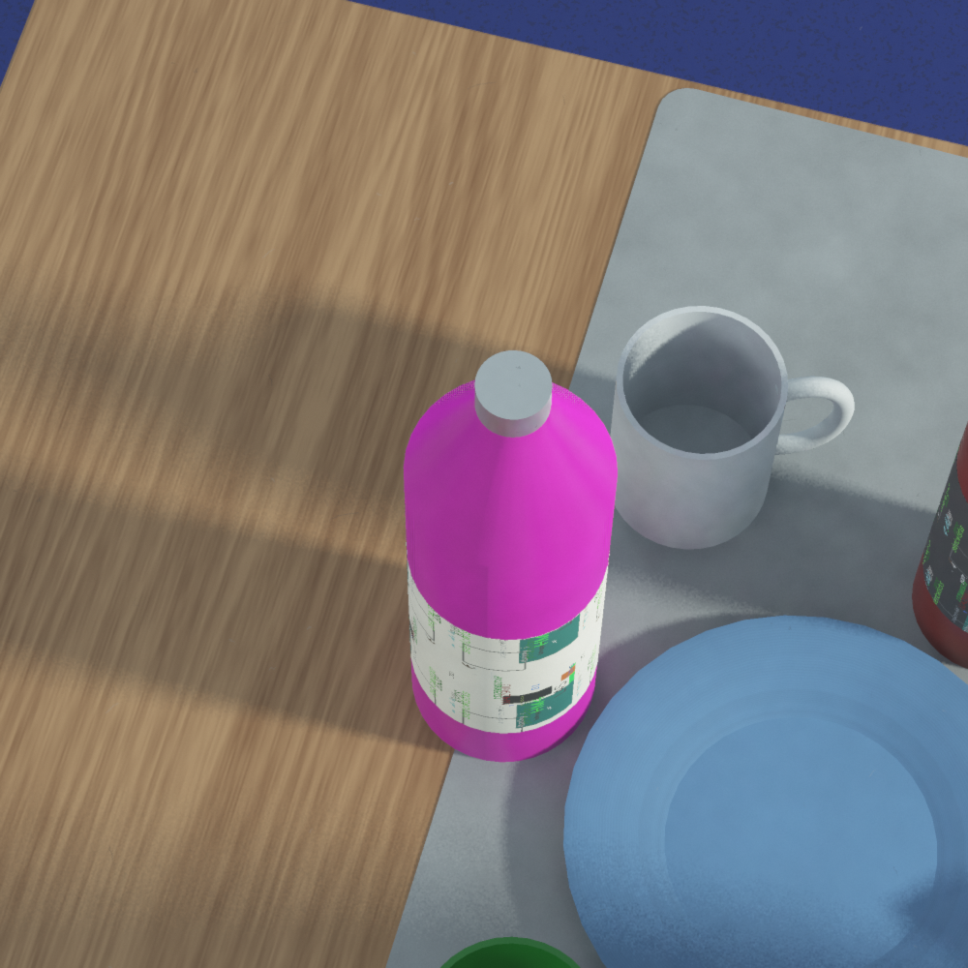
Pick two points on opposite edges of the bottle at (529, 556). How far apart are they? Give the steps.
True size ≈ 8.5 cm
Endpoints: (407, 556), (608, 556)
Size in pixels = 608 - 407 = 201 px
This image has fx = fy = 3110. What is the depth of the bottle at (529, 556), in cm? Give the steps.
Distance = focal length × true size / size in pixels = 3110 × 8.5 / 201 = 131.5 cm
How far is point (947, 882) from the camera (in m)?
1.44
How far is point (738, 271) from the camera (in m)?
1.58
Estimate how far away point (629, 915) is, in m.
1.42
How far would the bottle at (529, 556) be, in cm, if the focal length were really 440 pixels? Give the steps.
Distance = focal length × true size / size in pixels = 440 × 8.5 / 201 = 18.6 cm
